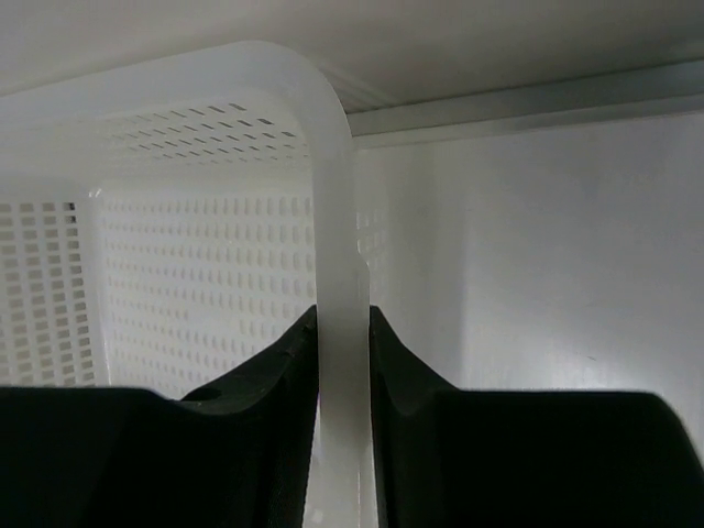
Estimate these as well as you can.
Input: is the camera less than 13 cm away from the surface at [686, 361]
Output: Nope.
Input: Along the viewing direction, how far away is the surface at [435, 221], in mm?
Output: 213 mm.
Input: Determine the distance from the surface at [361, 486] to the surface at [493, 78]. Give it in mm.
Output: 173 mm.
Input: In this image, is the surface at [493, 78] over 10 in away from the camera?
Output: Nope.
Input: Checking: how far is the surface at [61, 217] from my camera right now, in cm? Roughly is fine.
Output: 35 cm.
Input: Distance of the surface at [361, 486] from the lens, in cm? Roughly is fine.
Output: 13 cm.
